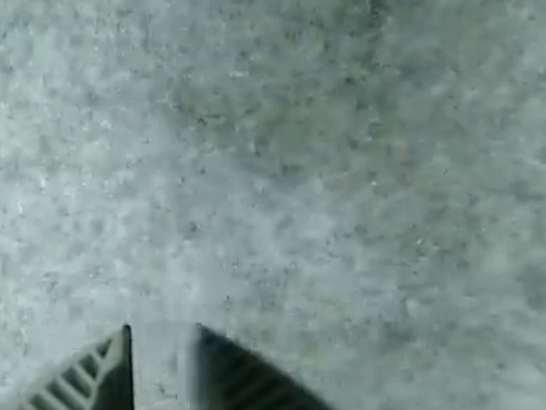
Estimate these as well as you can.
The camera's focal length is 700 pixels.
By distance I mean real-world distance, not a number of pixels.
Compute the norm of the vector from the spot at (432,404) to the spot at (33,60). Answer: About 0.129 metres apart.
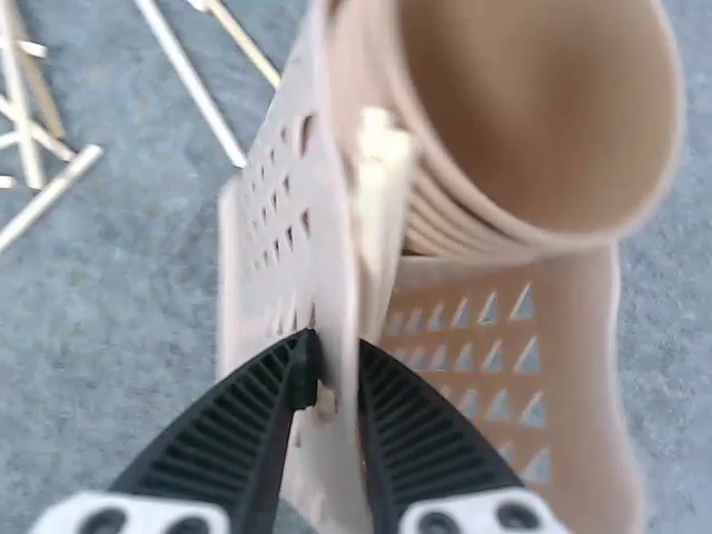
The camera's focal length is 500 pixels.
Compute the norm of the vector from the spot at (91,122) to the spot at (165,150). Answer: About 0.039 metres apart.
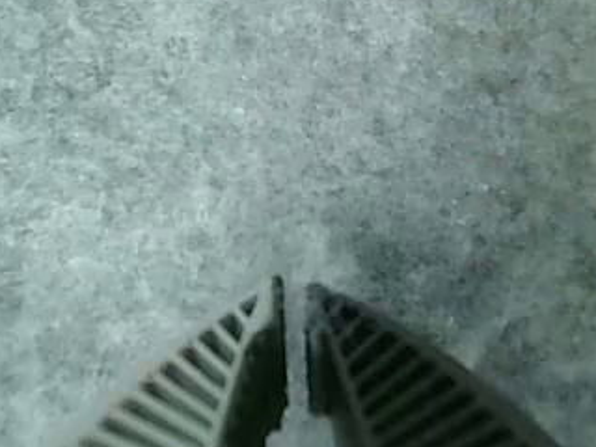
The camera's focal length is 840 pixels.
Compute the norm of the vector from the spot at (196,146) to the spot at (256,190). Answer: About 0.013 metres apart.
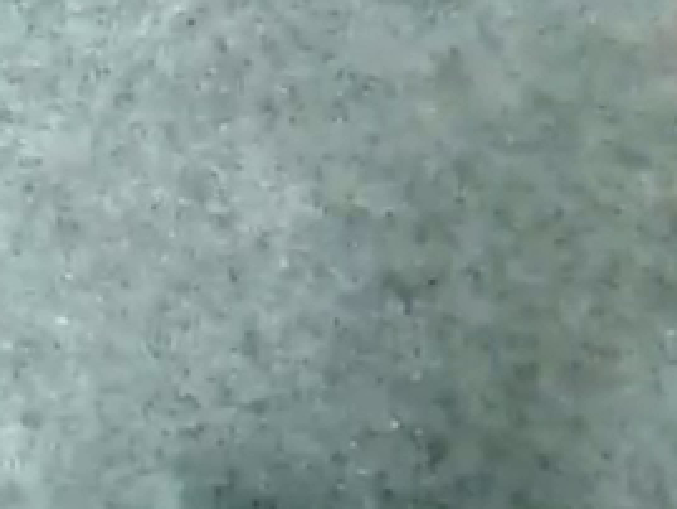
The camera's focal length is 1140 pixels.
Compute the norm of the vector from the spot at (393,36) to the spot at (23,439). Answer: About 0.073 metres apart.
